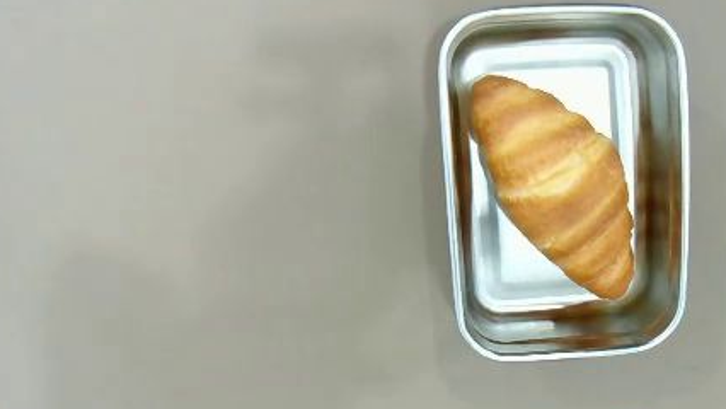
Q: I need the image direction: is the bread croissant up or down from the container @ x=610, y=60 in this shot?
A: down
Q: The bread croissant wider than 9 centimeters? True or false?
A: false
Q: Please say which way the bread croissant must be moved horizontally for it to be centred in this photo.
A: left
